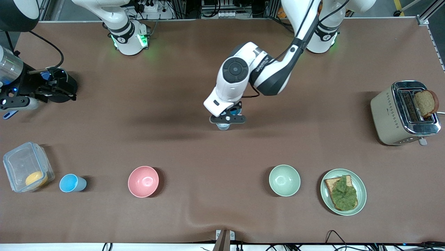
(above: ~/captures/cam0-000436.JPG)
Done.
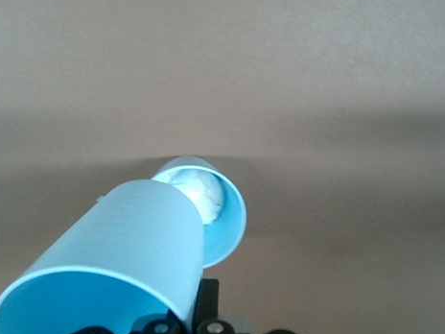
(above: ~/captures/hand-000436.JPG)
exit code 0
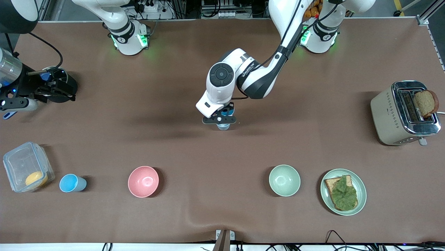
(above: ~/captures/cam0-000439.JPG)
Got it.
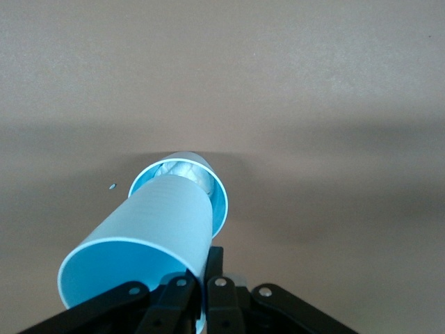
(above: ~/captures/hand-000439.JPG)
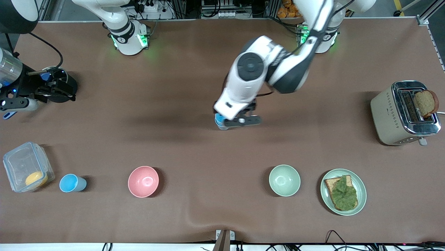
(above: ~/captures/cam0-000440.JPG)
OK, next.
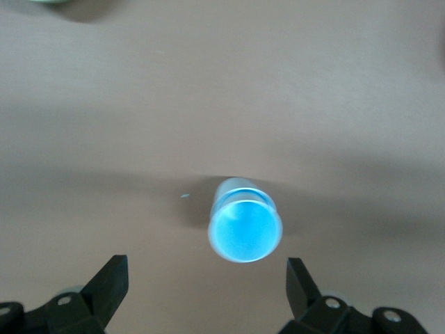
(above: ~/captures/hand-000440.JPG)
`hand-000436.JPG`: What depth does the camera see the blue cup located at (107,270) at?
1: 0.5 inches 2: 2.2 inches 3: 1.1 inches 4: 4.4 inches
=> 4
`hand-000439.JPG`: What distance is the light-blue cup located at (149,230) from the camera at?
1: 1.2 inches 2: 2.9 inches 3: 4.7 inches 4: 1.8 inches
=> 3
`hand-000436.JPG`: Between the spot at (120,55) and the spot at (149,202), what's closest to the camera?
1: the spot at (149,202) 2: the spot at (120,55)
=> 1
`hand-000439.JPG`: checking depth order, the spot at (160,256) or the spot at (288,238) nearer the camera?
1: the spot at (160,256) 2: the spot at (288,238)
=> 1
